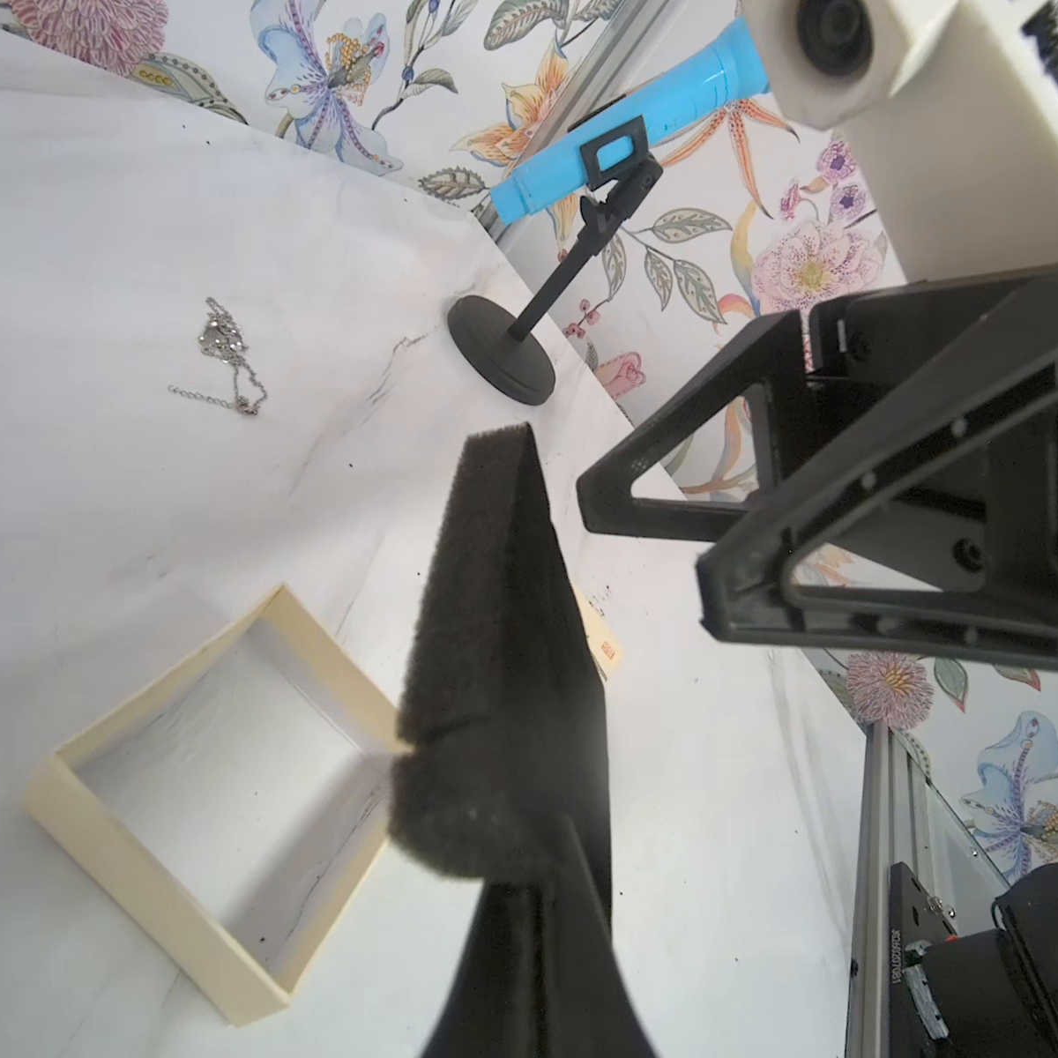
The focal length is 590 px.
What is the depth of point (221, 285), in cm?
34.0
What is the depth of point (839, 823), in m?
0.456
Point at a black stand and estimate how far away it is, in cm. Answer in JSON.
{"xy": [491, 336], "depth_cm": 50.7}
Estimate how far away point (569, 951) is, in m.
0.067
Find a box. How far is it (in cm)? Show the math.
Pixel: (215, 799)
Edges: (146, 688), (349, 899)
Size in the image = sqrt((349 - 146)^2 + (899 - 688)^2) = 293 px
Actual size ≈ 9.1 cm
Distance = focal length * actual size / size in the image = 590 * 9.1 / 293 = 18.3 cm
